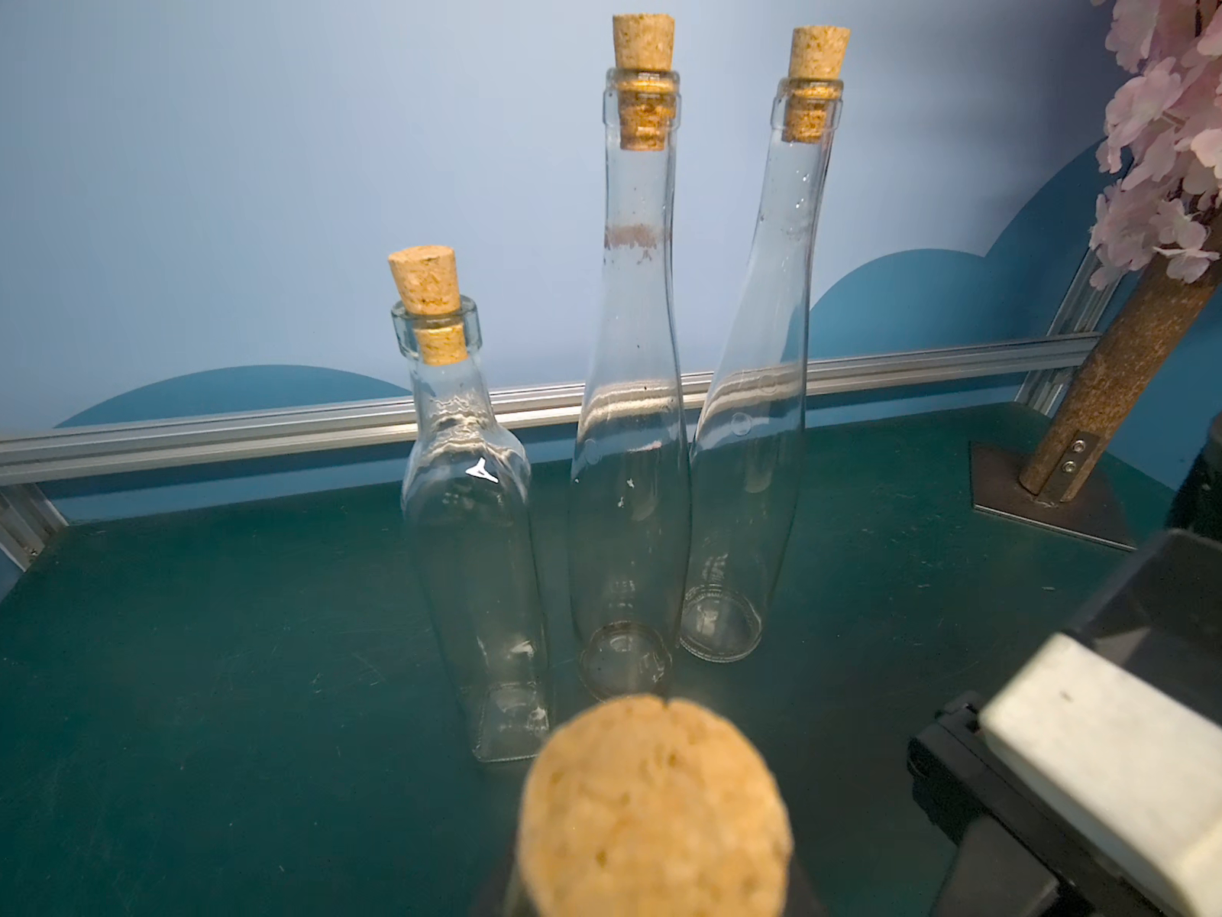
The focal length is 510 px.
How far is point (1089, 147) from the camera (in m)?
0.575
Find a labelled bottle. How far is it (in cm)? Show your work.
Location: (749, 431)
Edge pixels: (726, 661), (787, 77)
Apparent span = √((787 − 726)² + (661 − 77)²) = 587 px
Real span ≈ 31.8 cm
Distance from the camera = focal length × real span / apparent span = 510 × 31.8 / 587 = 27.6 cm
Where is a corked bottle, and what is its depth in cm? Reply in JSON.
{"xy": [632, 469], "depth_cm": 24.8}
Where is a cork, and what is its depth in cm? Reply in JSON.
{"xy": [423, 269], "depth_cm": 17.4}
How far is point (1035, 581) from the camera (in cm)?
46.2
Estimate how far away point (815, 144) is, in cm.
21.8
